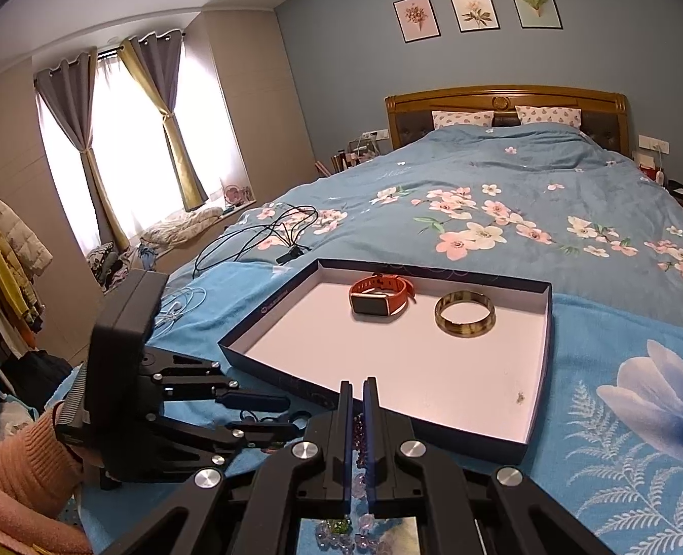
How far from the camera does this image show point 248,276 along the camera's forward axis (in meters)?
0.515

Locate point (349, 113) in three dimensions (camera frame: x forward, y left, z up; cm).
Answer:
(250.3, -5.5, 146.4)

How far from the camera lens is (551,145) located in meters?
1.288

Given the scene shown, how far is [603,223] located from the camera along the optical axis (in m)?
0.597

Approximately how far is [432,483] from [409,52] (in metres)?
2.608

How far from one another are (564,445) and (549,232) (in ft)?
1.902

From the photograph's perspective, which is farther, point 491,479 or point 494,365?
point 494,365

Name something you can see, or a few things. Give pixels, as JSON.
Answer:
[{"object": "tray", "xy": [536, 419]}]

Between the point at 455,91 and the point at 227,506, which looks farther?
the point at 455,91

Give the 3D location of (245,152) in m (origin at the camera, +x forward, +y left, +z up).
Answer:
(2.390, 0.800, 1.061)

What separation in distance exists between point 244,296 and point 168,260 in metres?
1.932

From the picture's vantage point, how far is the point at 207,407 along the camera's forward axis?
0.874ft

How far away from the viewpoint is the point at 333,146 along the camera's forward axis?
2805 millimetres

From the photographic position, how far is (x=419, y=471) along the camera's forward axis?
0.215 ft

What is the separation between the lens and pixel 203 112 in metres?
2.278

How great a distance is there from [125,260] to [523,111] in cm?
282.7

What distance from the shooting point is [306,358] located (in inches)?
11.73

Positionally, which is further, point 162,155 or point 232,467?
point 162,155
